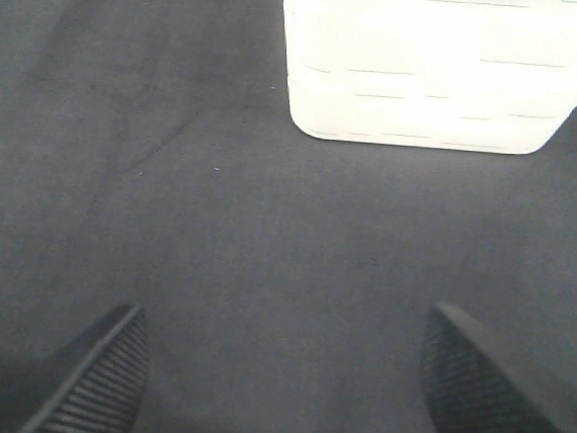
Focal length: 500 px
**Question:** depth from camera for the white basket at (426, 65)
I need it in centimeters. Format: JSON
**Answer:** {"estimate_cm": 33.7}

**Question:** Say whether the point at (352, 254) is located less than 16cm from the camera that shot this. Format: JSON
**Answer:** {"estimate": false}

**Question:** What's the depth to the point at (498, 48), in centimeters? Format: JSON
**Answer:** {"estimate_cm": 32.0}

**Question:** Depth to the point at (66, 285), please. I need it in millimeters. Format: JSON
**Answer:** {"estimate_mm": 350}

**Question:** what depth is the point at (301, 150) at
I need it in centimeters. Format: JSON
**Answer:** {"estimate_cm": 41.8}

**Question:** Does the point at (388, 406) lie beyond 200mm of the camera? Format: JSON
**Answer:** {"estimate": true}

